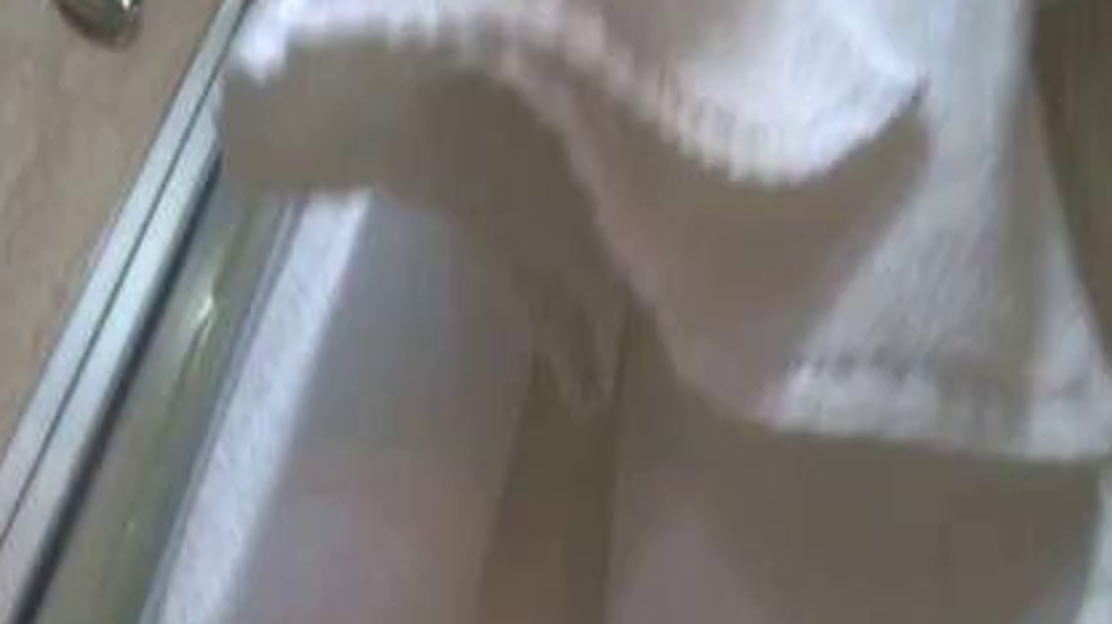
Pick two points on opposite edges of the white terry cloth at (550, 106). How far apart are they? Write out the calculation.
Physical span ≈ 22.7 cm
Endpoints: (228, 106), (1030, 106)
Span in pixels = 1030 − 228 = 802 px
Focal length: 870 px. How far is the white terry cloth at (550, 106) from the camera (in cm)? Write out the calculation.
Depth = focal length × physical span ÷ span in pixels = 870 × 22.7 ÷ 802 = 24.6 cm
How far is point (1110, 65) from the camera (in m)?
1.122
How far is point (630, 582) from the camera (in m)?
0.254
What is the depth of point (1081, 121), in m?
1.125
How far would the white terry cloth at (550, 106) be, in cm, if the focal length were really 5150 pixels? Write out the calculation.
Depth = focal length × physical span ÷ span in pixels = 5150 × 22.7 ÷ 802 = 145.8 cm
